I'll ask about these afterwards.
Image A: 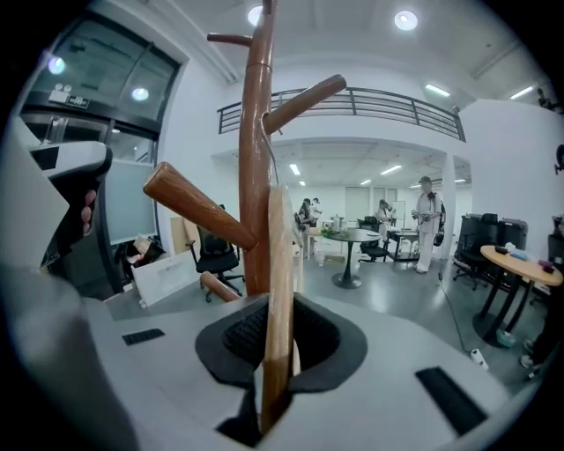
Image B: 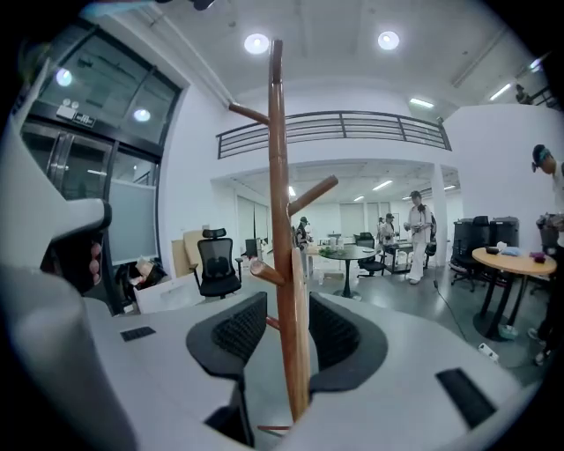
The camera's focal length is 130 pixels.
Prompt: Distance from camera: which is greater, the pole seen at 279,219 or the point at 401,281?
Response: The point at 401,281.

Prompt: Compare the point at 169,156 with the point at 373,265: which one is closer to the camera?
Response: The point at 169,156.

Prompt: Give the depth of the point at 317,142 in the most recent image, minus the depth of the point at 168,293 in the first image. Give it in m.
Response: 1.13 m.

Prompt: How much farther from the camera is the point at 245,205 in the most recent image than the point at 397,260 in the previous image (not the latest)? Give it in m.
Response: 3.00 m.

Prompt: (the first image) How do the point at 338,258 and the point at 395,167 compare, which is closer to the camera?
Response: The point at 338,258.

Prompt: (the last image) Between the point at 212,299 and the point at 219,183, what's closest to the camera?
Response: The point at 212,299.

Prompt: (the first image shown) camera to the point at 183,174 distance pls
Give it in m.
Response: 2.23 m.

